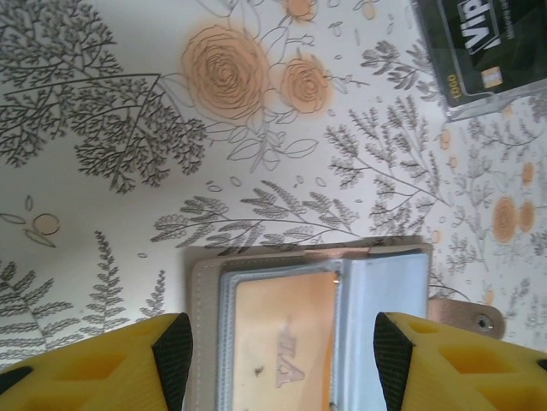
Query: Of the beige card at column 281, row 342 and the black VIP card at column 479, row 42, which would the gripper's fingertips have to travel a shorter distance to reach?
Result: the beige card
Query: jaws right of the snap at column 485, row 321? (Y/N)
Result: N
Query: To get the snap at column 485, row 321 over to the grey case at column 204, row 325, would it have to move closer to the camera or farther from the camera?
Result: closer
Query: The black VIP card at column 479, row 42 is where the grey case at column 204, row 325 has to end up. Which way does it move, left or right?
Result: right
